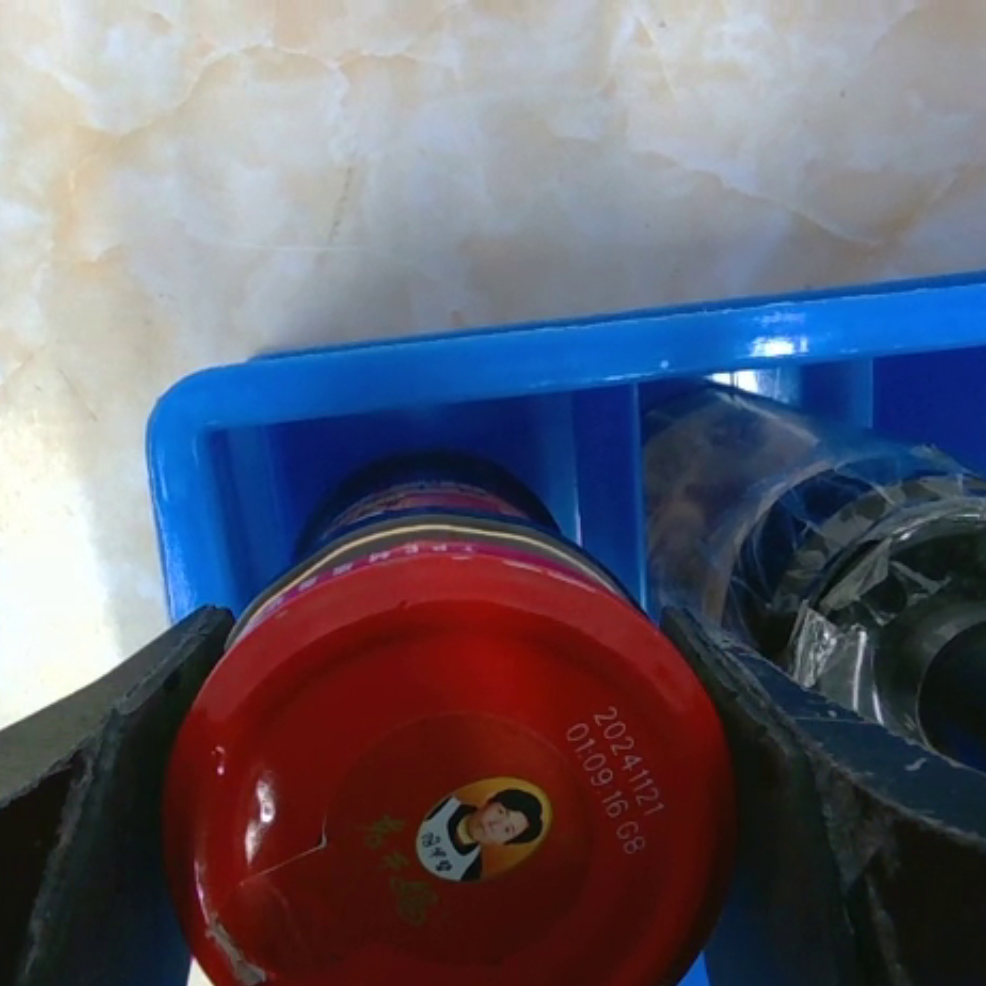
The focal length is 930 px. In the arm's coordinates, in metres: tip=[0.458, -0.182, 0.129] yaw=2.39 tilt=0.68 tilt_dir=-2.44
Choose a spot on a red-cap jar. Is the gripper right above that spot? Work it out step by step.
Red-cap jar: pixel (449, 788)
Spot straight below the gripper: (448, 632)
Gap right in the image ≈ -0.005 m
Gap up in the image ≈ -0.002 m
Image right, in the arm's axes = (cos(yaw), sin(yaw)) = (cos(2.39), sin(2.39)) = (-0.731, 0.683)
Image up, in the arm's axes = (-sin(yaw), cos(yaw)) = (-0.683, -0.731)
Move = gap right × image right + gap up × image up = -0.005 × (-0.731, 0.683) + (-0.002) × (-0.683, -0.731) = (0.005, -0.002) m
Goal = tip + move = (0.458, -0.182) + (0.005, -0.002) = (0.463, -0.184) m
Distance to move = √(0.005² + (-0.002)²) = 0.005 m
Lined up (within 0.02 m)? 0.005 < 0.02, so yes
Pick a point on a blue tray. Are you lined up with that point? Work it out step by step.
Blue tray: pixel (248, 453)
Spot straight below the gripper: (448, 632)
Gap right in the image ≈ -0.035 m
Gap up in the image ≈ 0.025 m
Image right, in the arm's axes = (cos(yaw), sin(yaw)) = (cos(2.39), sin(2.39)) = (-0.731, 0.683)
Image up, in the arm's axes = (-sin(yaw), cos(yaw)) = (-0.683, -0.731)
Move = gap right × image right + gap up × image up = -0.035 × (-0.731, 0.683) + 0.025 × (-0.683, -0.731) = (0.009, -0.042) m
Goal = tip + move = (0.458, -0.182) + (0.009, -0.042) = (0.467, -0.224) m
Distance to move = √(0.009² + (-0.042)²) = 0.043 m
Lined up (within 0.02 m)? 0.043 ≥ 0.02, so no
